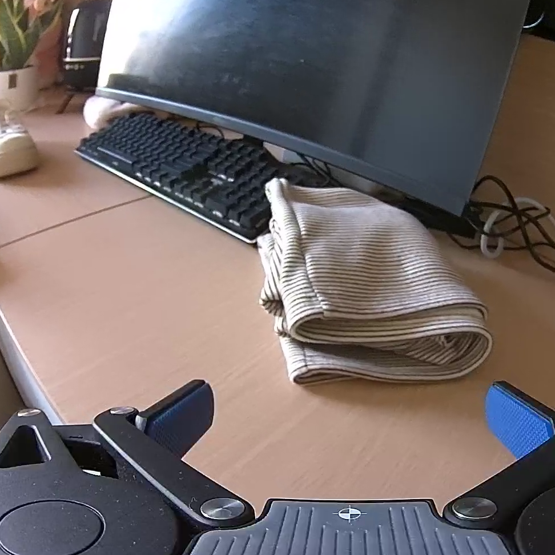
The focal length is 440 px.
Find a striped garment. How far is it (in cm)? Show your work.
Location: (370, 287)
Opposite edges: (264, 282), (459, 278)
Size in the image = √((459 − 264)² + (282 − 278)²) = 195 px
True size ≈ 15.0 cm
Distance from the camera = focal length × true size ÷ size in the image = 440 × 15.0 ÷ 195 = 33.8 cm
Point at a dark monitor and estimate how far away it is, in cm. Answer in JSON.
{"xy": [324, 41], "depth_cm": 41.8}
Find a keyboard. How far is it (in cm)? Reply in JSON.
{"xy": [181, 170], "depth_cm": 52.6}
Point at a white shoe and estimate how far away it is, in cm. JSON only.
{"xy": [7, 144], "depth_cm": 50.3}
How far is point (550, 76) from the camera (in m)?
0.467
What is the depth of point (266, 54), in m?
0.462
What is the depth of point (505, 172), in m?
0.552
